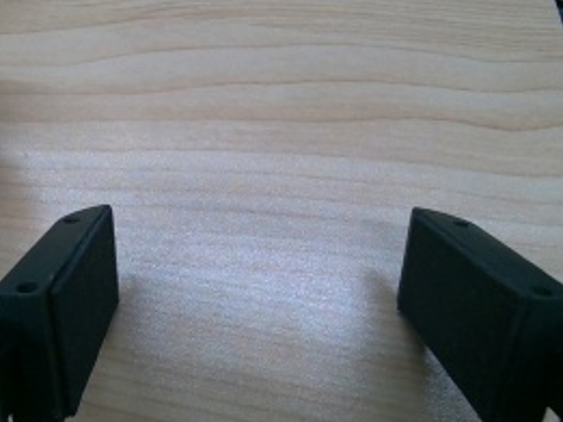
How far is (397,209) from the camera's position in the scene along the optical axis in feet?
0.392

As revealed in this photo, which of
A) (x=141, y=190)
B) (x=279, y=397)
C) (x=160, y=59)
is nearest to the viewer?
(x=279, y=397)

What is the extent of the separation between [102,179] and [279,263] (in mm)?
49

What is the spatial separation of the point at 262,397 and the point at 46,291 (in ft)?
0.170

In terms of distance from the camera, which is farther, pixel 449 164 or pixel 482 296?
pixel 449 164

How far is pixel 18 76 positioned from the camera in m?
0.129

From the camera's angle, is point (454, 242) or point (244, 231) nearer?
point (454, 242)

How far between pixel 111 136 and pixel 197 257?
0.043 m

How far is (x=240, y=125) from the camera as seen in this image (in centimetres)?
12.8

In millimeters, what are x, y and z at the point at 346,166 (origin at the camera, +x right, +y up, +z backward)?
(16, 11, -124)

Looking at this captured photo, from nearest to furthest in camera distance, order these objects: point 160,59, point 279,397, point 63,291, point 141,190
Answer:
point 63,291, point 279,397, point 141,190, point 160,59

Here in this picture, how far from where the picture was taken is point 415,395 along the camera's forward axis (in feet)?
0.320

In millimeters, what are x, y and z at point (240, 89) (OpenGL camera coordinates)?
(-12, 35, -134)

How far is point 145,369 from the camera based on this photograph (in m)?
0.093

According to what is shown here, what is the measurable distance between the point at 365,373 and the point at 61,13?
138 millimetres

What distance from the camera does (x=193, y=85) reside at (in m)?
0.134

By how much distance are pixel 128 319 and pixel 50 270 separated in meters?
0.038

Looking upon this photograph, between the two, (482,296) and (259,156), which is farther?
(259,156)

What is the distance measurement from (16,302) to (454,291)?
0.215 ft

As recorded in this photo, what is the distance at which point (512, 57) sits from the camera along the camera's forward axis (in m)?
0.152

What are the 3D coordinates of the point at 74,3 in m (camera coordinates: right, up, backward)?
(-0.068, 0.068, -0.147)

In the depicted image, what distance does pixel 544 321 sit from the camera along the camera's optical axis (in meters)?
0.066

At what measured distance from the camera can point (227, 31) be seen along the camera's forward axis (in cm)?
14.6
